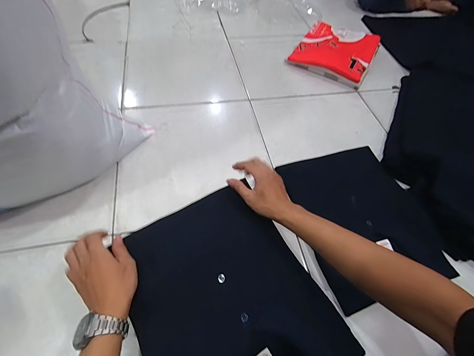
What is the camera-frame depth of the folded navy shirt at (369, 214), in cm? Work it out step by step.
Edge pixels: (303, 159), (369, 306)
Actual size across the line of sight ≈ 38.6 cm
Size in pixels = √((369 - 303)² + (306 - 159)²) = 161 px
Focal length ≈ 240 px
Distance from the camera = focal length · actual size / size in pixels = 240 · 38.6 / 161 = 57.5 cm
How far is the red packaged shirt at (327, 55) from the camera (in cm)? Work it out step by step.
Edge pixels: (298, 42), (368, 69)
Actual size across the line of sight ≈ 28.9 cm
Size in pixels = √((368 - 298)² + (69 - 42)²) = 75 px
Distance from the camera = focal length · actual size / size in pixels = 240 · 28.9 / 75 = 92.5 cm
